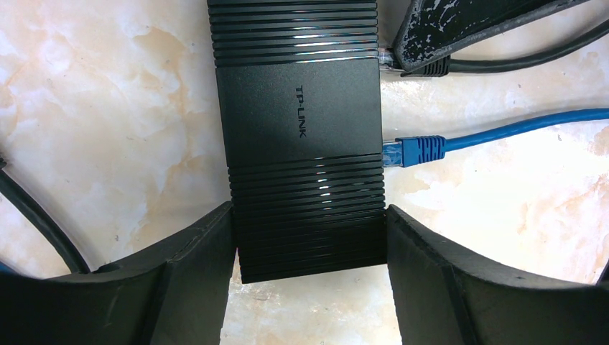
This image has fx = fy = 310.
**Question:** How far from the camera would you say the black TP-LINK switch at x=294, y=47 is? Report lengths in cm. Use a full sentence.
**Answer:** Along the camera's viewing axis, the black TP-LINK switch is 11.9 centimetres out.

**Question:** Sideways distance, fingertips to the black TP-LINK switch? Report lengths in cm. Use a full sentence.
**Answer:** To line the gripper up with the black TP-LINK switch, it needs to move 0.6 centimetres to the left.

